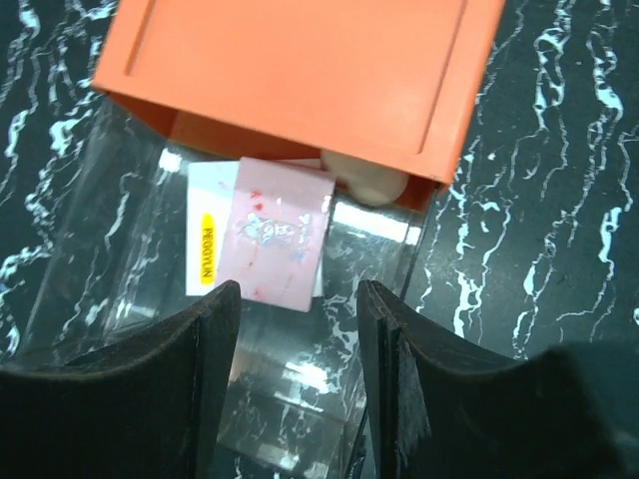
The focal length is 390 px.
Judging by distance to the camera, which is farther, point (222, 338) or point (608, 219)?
point (608, 219)

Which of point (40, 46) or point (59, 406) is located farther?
point (40, 46)

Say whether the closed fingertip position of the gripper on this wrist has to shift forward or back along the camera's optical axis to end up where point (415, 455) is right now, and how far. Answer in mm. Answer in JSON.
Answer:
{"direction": "back", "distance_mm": 76}

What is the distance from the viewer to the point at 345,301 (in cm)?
37.3

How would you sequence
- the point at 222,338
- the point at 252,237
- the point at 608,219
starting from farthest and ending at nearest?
the point at 608,219, the point at 252,237, the point at 222,338

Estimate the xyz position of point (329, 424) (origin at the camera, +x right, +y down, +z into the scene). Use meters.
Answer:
(0.009, 0.169, 0.365)

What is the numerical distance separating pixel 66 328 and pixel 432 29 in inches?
16.61

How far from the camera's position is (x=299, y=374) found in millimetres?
371

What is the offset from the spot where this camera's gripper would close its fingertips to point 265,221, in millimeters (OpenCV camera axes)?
(-20, -28, 55)

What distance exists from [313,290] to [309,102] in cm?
9.1

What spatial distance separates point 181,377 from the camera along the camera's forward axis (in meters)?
0.078

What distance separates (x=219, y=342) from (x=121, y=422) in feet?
0.179

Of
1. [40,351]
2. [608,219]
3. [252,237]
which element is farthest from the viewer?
[40,351]

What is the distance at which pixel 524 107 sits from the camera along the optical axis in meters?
0.373

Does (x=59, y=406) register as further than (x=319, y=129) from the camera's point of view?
No

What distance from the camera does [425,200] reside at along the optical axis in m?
0.209

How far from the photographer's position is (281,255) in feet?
0.664

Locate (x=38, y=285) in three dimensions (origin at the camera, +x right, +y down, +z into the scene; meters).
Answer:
(-0.292, 0.044, 0.402)

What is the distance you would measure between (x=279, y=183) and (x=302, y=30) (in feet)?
0.235

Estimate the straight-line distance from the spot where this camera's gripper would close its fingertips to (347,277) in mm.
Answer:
228

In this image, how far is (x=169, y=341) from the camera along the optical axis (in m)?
0.085

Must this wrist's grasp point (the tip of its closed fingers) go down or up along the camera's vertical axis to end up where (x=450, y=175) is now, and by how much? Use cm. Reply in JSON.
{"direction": "up", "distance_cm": 4.4}

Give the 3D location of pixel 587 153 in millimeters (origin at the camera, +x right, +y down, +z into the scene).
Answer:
(250, -84, 364)

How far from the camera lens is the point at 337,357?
36.9 cm

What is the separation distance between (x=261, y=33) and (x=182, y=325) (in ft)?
0.442

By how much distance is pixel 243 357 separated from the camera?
1.237ft

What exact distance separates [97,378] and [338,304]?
32.7cm
